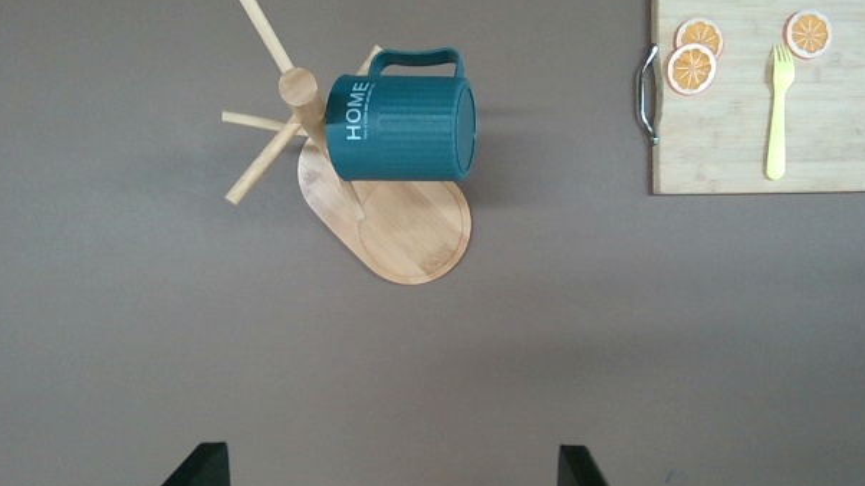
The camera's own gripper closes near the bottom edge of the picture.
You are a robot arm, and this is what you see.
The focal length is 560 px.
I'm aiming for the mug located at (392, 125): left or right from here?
left

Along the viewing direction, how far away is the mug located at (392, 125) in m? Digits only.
0.399

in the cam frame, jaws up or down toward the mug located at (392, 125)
up

